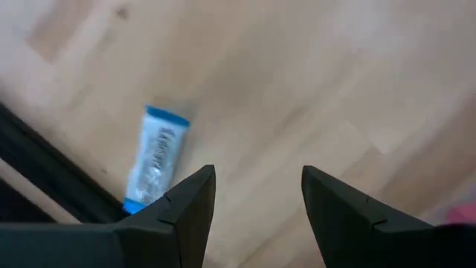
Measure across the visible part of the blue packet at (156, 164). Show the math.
True span ≈ 2.8 cm
Edges: (135, 158), (174, 170)
Span in the image = √((174 − 135)² + (170 − 158)²) = 41 px
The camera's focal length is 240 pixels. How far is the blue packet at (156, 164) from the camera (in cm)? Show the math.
Distance = focal length × true span ÷ span in the image = 240 × 2.8 ÷ 41 = 16.4 cm
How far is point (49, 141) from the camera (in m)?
0.186
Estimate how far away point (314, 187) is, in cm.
9.0
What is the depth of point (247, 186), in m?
0.187
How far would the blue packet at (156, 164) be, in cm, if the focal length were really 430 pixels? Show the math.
Distance = focal length × true span ÷ span in the image = 430 × 2.8 ÷ 41 = 29.4 cm
